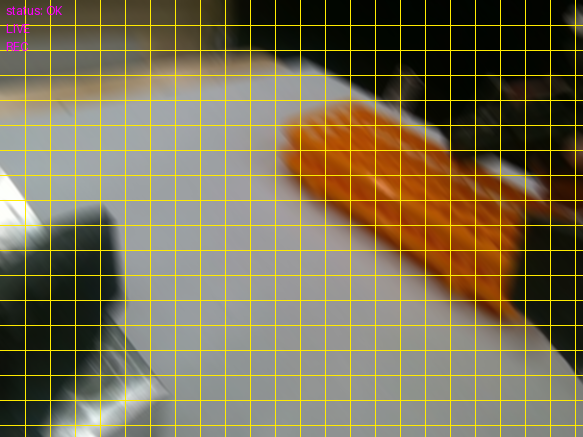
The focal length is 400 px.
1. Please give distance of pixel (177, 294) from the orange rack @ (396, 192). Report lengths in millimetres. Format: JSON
{"estimate_mm": 181}
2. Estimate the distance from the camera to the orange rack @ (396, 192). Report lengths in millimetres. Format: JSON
{"estimate_mm": 313}
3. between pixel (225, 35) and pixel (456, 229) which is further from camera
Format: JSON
{"estimate": "pixel (225, 35)"}
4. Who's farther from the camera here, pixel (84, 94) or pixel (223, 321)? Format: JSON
{"estimate": "pixel (84, 94)"}
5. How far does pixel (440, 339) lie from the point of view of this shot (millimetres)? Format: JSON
{"estimate_mm": 275}
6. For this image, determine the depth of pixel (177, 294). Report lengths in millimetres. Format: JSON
{"estimate_mm": 250}
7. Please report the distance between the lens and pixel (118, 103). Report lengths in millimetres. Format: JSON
{"estimate_mm": 416}
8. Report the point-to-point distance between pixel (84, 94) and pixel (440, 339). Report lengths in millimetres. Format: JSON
{"estimate_mm": 455}
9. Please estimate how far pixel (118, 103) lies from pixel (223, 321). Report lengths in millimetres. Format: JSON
{"estimate_mm": 293}
